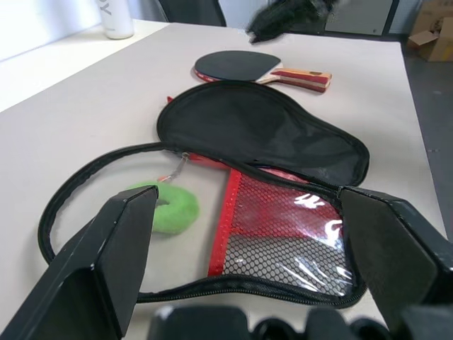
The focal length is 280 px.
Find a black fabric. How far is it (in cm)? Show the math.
Location: (244, 122)
Endpoints: (169, 103), (368, 152)
Apparent size = √((368 − 169)² + (152 − 103)²) = 205 px
True size ≈ 27.2 cm
Depth = focal length × true size / apparent size = 280 × 27.2 / 205 = 37.2 cm
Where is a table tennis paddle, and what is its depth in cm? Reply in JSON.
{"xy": [211, 66], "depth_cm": 52.5}
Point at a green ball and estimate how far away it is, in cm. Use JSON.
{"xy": [177, 210], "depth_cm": 25.3}
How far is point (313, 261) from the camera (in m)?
0.218
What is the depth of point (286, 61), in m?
0.557
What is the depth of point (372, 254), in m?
0.081
